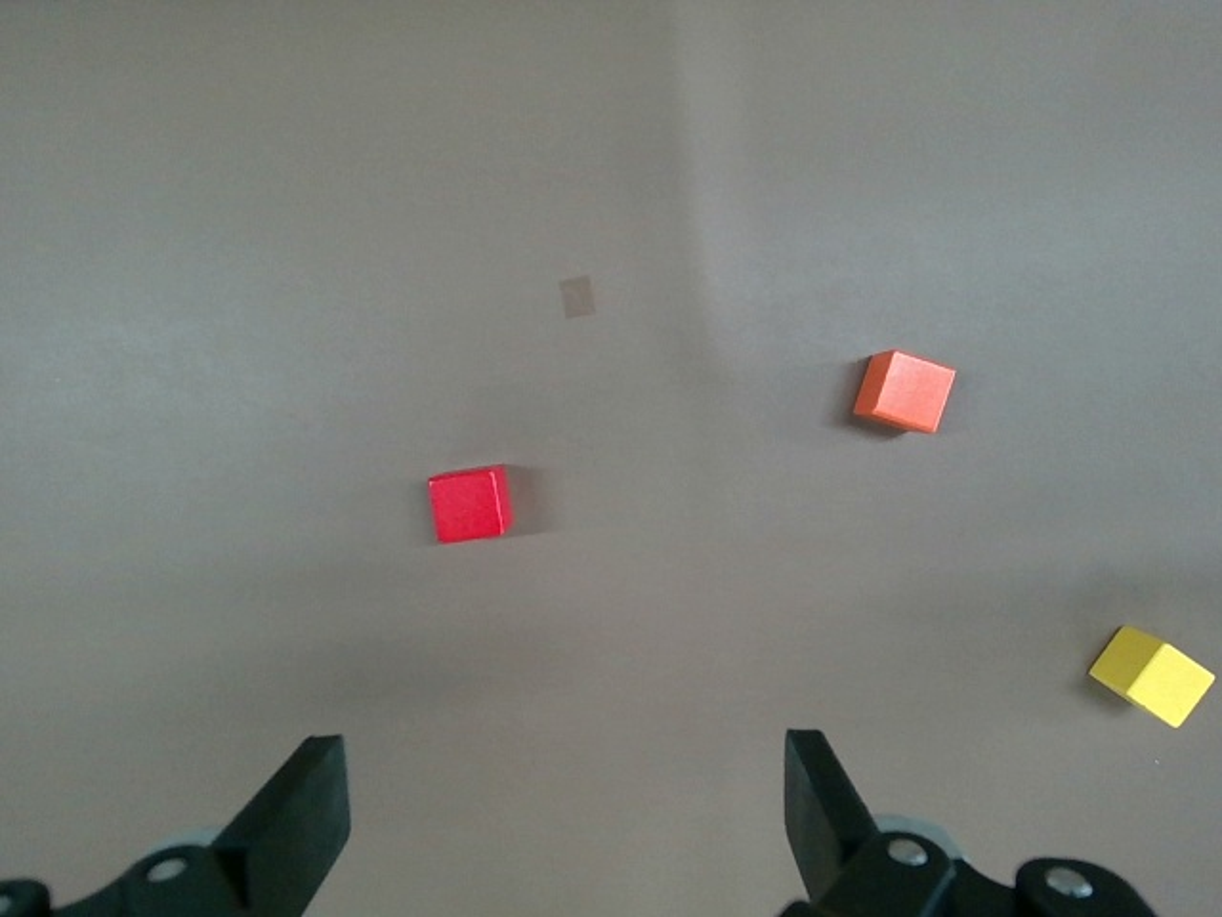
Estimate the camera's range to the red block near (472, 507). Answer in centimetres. 54.1
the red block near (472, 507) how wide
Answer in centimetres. 5.6
